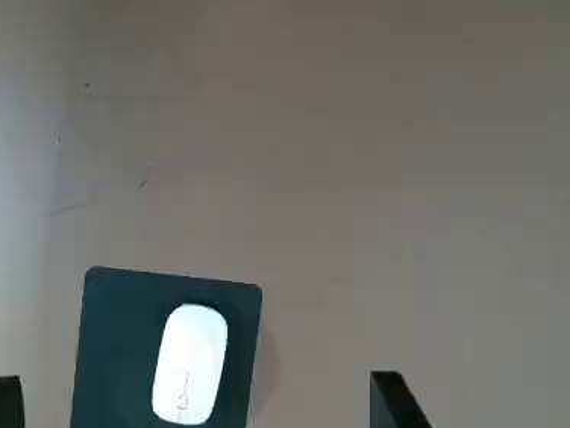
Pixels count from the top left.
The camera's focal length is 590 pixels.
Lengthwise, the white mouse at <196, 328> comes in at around 0.108 m.
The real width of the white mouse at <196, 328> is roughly 0.058 m.
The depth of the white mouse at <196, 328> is 0.517 m.
